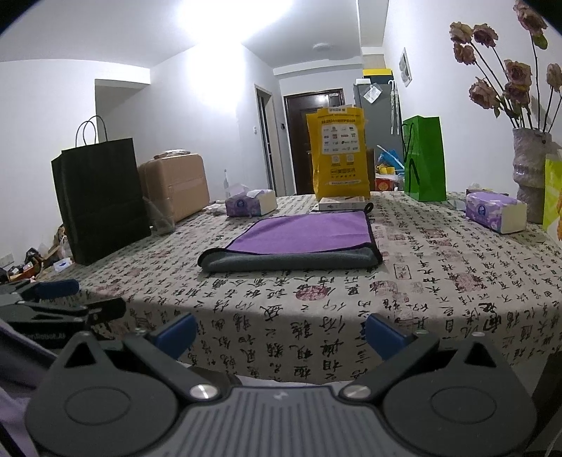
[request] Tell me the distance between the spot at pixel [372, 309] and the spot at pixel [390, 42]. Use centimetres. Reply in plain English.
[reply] Measured point to point, the spot at pixel [372, 309] and the spot at pixel [390, 42] are 339.5 centimetres apart.
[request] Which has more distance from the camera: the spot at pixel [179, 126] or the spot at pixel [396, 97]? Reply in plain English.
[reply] Comparing the spot at pixel [179, 126] and the spot at pixel [396, 97], the more distant object is the spot at pixel [179, 126].
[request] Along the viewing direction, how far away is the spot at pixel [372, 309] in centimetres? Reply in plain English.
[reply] The scene depth at the spot at pixel [372, 309] is 27.1 centimetres.
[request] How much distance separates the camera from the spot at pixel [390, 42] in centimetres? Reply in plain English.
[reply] In camera coordinates, the spot at pixel [390, 42] has a depth of 213.7 centimetres.
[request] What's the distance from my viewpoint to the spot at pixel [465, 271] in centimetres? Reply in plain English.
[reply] The spot at pixel [465, 271] has a depth from the camera of 30.4 centimetres.
